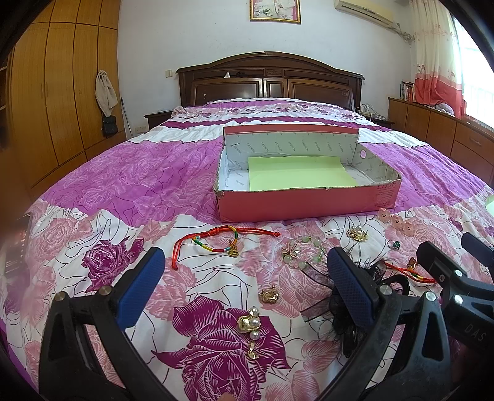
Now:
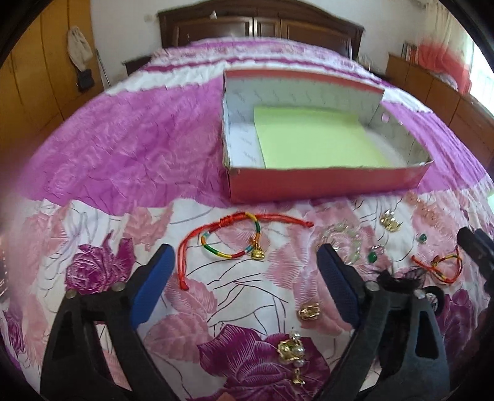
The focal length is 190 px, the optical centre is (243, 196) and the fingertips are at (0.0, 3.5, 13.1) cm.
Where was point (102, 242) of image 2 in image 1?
[120, 242]
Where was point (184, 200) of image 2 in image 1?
[185, 215]
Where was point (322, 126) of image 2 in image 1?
[306, 169]
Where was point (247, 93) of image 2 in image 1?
[242, 145]
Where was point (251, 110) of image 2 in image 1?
[246, 160]
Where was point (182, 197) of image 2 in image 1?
[184, 213]
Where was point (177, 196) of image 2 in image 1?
[181, 212]
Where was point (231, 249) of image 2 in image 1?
[214, 247]
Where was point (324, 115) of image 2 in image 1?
[309, 160]
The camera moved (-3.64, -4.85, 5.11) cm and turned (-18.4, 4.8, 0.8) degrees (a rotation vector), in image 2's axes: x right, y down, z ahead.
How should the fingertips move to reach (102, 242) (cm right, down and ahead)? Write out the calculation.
In image 1: (120, 242)
Lens distortion: large, but it has little effect on this depth
Without the rotation = (120, 242) rotated by (18.4, -4.8, -0.8) degrees = (100, 183)
Parallax in y = 183 - 242 = -59 px
Pixels from centre = 183 - 196 = -13 px
Depth = (focal length · move down - pixels from centre · move ahead) / parallax = (190 · (-4.85) - (-13) · 5.11) / (-59) = (-921.5 - (-66.43)) / (-59) = -855.07 / (-59) = 14.5 cm
Right of the camera ≈ -13.9 cm
Down from the camera ≈ 4.5 cm
Offset = (right, down, depth) - fingertips = (-13.9, 4.5, 14.5) - (0.0, 3.5, 13.1) = (-13.9, 1.0, 1.4) cm
Is that point where the fingertips would close? no
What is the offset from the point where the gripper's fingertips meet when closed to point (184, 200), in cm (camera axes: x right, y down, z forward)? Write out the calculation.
In image 1: (185, 215)
Lens distortion: small
Without the rotation = (185, 215) rotated by (18.4, -4.8, -0.8) degrees = (165, 154)
Parallax in y = 154 - 200 = -46 px
Pixels from centre = 154 - 196 = -42 px
Depth = (focal length · move down - pixels from centre · move ahead) / parallax = (190 · (-4.85) - (-42) · 5.11) / (-46) = (-921.5 - (-214.62)) / (-46) = -706.88 / (-46) = 15.4 cm
Right of the camera ≈ -4.9 cm
Down from the camera ≈ 0.3 cm
Offset = (right, down, depth) - fingertips = (-4.9, 0.3, 15.4) - (0.0, 3.5, 13.1) = (-4.9, -3.2, 2.3) cm
Is that point where the fingertips would close? no
